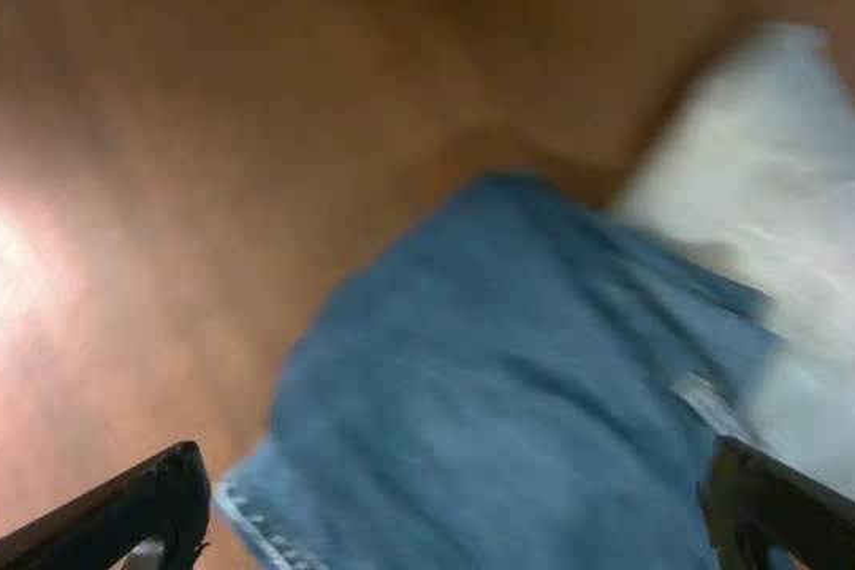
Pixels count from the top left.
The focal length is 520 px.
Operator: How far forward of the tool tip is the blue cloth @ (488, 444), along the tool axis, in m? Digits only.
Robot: 0.120
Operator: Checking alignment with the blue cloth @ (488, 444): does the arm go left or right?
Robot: right
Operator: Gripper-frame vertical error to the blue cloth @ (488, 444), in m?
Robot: 0.106 down
